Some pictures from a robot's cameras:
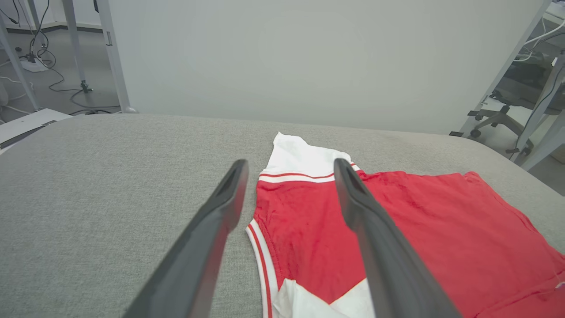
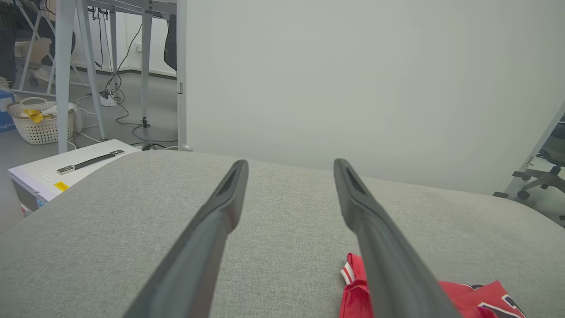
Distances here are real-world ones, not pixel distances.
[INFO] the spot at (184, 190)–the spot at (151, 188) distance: 1.9 in
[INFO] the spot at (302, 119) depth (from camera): 25.2 in
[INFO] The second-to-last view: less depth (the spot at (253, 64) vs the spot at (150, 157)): the spot at (150, 157)
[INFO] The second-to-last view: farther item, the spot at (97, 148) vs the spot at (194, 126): the spot at (194, 126)
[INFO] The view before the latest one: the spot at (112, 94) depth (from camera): 43.3 in
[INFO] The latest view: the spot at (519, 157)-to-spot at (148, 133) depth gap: 21.6 in
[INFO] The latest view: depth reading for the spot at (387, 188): 17.8 in
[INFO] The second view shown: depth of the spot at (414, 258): 2.4 in
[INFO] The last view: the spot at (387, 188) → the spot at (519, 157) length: 22.7 in
